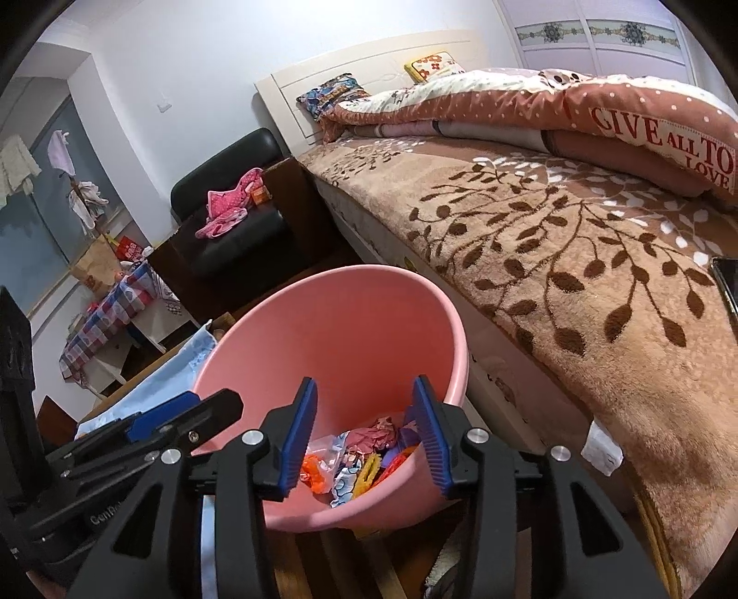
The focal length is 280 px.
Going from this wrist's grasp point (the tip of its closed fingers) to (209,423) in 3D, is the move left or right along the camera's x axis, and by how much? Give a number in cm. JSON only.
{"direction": "left", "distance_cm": 7.6}

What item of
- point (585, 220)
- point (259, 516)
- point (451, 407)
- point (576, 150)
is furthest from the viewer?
point (576, 150)

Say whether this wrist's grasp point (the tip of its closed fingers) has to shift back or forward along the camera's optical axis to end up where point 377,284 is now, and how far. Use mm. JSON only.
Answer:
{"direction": "forward", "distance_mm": 117}

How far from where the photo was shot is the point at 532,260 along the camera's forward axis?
0.201 meters

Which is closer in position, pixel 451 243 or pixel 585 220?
pixel 585 220

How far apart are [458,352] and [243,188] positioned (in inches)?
64.06

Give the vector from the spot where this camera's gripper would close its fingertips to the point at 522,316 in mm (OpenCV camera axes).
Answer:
(116, -34, 63)

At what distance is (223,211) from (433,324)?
59.98 inches

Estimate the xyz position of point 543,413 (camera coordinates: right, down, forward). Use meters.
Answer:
(0.175, 0.099, 0.230)

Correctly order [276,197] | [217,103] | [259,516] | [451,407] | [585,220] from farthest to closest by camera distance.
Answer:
[217,103] → [276,197] → [585,220] → [451,407] → [259,516]

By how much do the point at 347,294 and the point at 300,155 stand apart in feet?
5.512

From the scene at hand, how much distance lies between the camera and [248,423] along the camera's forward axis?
23.8 cm

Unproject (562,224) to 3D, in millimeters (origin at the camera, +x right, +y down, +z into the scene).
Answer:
(178, -81, 205)

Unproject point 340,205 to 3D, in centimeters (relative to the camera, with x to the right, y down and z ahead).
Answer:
(-8.6, -34.4, 86.2)

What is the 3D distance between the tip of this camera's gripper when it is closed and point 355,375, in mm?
189

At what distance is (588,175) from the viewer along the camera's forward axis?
233 millimetres

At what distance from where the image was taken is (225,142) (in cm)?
146.9

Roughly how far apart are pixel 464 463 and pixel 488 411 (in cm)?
36.5

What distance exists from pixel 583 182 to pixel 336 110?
1.309 metres

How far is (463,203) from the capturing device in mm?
298

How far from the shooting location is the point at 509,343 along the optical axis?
0.762 ft

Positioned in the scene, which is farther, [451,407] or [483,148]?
[483,148]

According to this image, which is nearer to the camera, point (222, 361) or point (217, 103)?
point (222, 361)

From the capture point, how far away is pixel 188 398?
0.529ft

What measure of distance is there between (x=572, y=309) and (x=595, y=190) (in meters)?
0.177

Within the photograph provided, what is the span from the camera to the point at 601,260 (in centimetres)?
16.1

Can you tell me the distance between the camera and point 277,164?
1.106 meters
